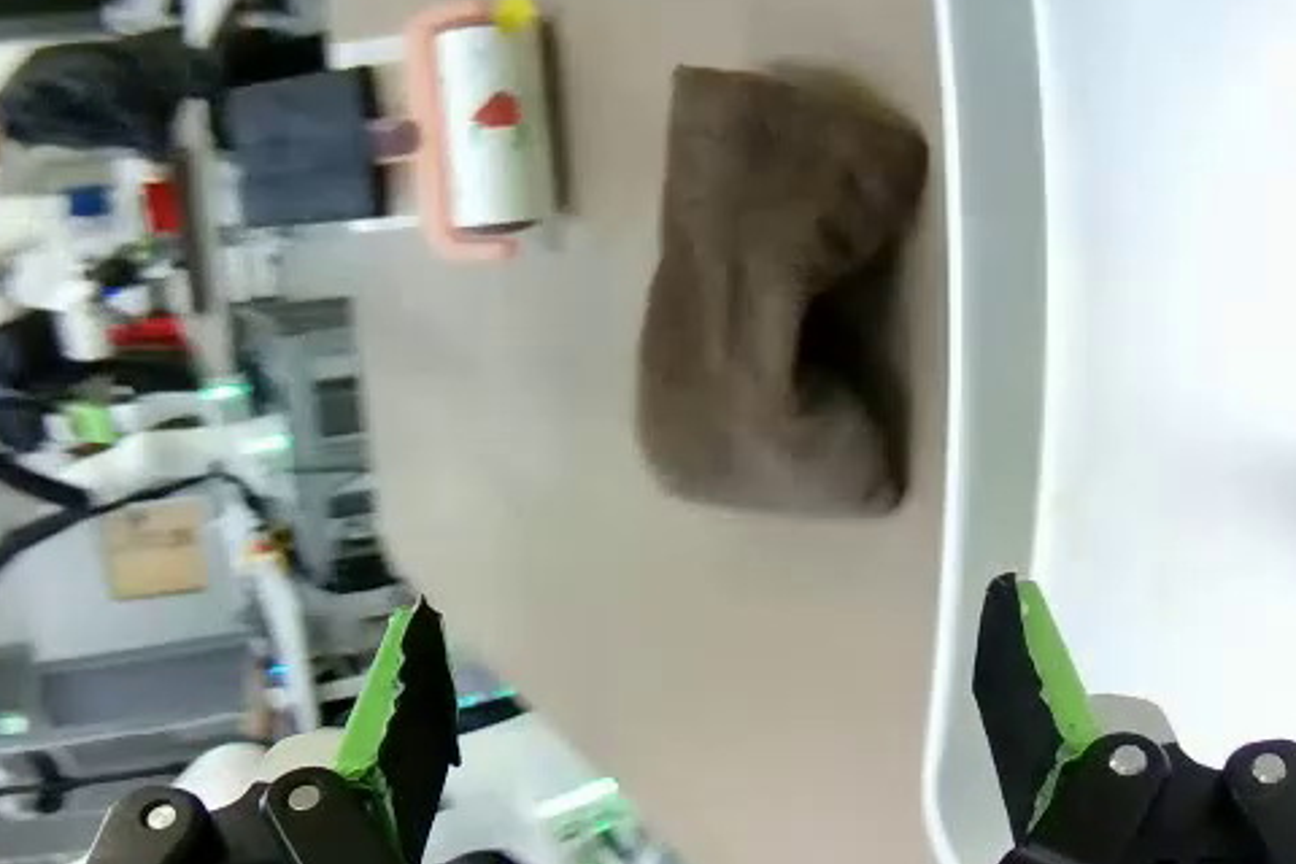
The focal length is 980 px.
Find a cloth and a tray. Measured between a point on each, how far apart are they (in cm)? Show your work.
Cloth: pixel (781, 333), depth ≈ 31.2 cm
Tray: pixel (1181, 195), depth ≈ 20.2 cm
Gap across the image ≈ 8.4 cm
Depth gap = 31.2 − 20.2 = 11.0 cm
Straight-line distance = √(gap across the image² + depth gap²) = √(8.4² + 11.0²) = 13.8 cm
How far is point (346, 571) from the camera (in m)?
2.283
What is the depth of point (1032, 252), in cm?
24.4
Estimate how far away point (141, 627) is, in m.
4.994
